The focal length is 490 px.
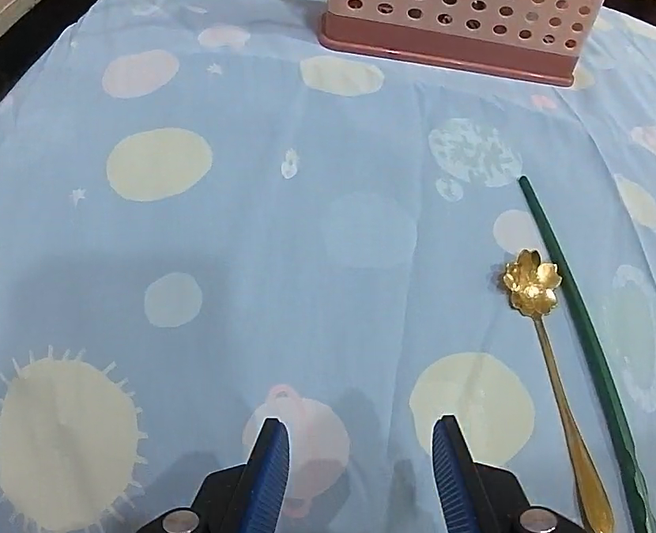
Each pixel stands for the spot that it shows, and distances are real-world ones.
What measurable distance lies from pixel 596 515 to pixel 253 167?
20.4 centimetres

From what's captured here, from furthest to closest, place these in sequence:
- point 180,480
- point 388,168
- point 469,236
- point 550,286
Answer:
1. point 388,168
2. point 469,236
3. point 550,286
4. point 180,480

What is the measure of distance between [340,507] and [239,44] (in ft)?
0.888

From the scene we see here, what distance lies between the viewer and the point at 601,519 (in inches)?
5.22

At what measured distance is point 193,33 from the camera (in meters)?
0.295

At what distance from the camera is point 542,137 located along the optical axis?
0.836 ft

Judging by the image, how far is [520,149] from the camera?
0.246 metres

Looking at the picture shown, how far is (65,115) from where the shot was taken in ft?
0.798

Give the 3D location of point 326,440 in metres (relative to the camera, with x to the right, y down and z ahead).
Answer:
(-0.001, 0.057, 0.153)

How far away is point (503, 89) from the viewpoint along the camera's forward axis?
0.282 m

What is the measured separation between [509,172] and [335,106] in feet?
0.322

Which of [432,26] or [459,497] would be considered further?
[432,26]

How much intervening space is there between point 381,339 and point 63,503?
12.8cm

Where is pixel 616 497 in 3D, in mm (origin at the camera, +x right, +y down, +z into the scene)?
(105, 83, 140)

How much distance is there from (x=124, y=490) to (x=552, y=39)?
0.348m

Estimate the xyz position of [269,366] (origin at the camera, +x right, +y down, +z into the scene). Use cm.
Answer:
(-2.1, 3.5, 16.7)

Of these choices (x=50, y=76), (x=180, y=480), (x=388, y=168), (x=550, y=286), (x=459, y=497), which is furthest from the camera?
(x=50, y=76)

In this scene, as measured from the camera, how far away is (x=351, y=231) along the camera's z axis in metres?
0.204

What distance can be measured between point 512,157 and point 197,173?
0.160m

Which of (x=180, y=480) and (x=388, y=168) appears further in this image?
(x=388, y=168)

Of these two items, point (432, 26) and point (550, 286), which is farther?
point (432, 26)

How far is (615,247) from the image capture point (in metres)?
0.210

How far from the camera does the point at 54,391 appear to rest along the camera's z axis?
15.3 centimetres
